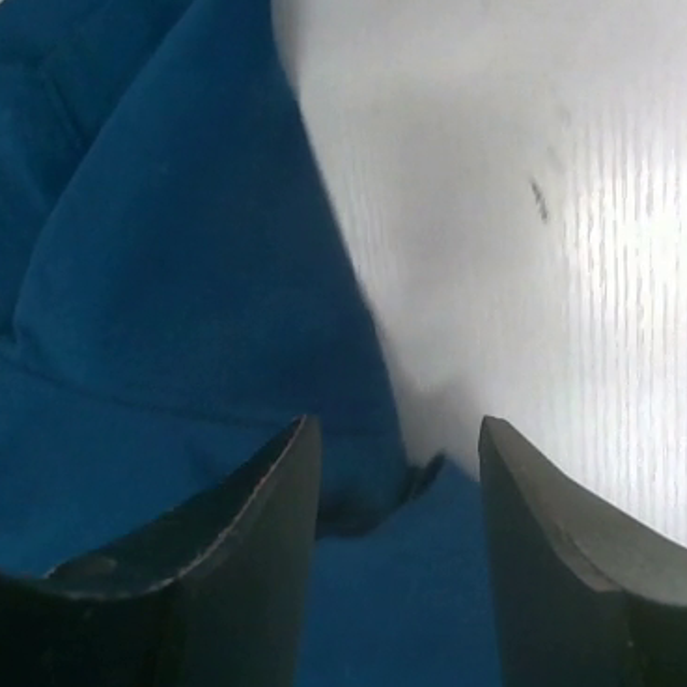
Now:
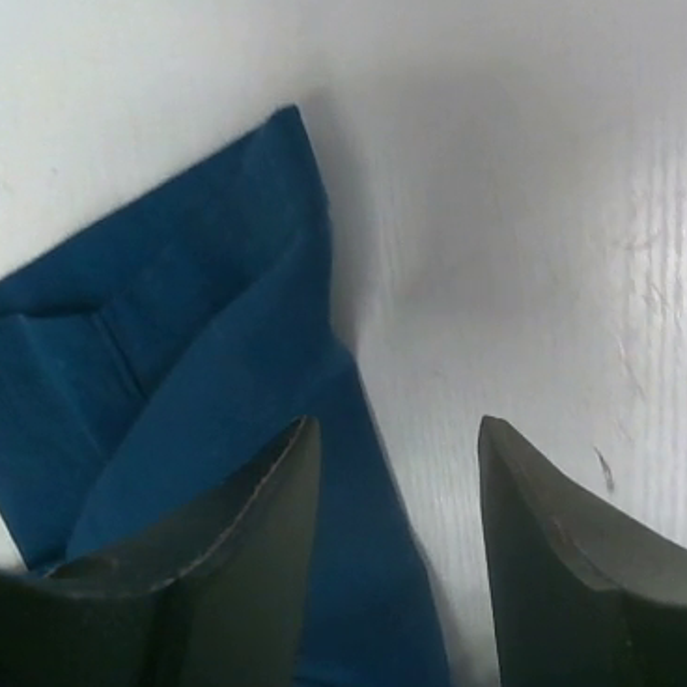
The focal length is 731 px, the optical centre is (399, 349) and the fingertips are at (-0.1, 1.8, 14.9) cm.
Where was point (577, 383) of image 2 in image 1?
[510, 110]
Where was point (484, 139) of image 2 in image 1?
out of view
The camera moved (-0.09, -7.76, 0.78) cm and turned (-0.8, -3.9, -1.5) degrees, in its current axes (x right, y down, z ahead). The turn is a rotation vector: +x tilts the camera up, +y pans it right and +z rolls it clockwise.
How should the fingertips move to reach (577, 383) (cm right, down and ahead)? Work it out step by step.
Same point in image 1: (510, 110)
Lens distortion: small
With the camera's turn undone = (510, 110) rotated by (0.8, 3.9, 1.5) degrees = (569, 99)
Shift in y = 99 − 383 = -284 px
Pixels from centre = 99 − 349 = -250 px
Depth = (focal length × move down − pixels from centre × move ahead) / shift = (731 × (-7.76) − (-250) × 0.78) / (-284) = (-5672.56 − (-195)) / (-284) = -5477.56 / (-284) = 19.3 cm
Right of the camera = (x − centre x) × depth / focal length = (577 − 399) × 19.3 / 731 = 4.7 cm
Down from the camera = (y − centre y) × depth / focal length = (383 − 349) × 19.3 / 731 = 0.9 cm
Offset = (right, down, depth) − fingertips = (4.7, 0.9, 19.3) − (-0.1, 1.8, 14.9) = (4.8, -0.9, 4.4) cm
Between the fingers? no
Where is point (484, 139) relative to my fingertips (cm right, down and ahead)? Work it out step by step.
Same point in image 1: out of view, so can't triangulate
Depth by eye ≈ 17.8 cm
Right of the camera = (x − centre x) × depth / focal length = (484 − 399) × 17.8 / 731 = 2.1 cm
Down from the camera = (y − centre y) × depth / focal length = (139 − 349) × 17.8 / 731 = -5.1 cm
Offset = (right, down, depth) − fingertips = (2.1, -5.1, 17.8) − (-0.1, 1.8, 14.9) = (2.2, -6.9, 2.9) cm
Between the fingers? no
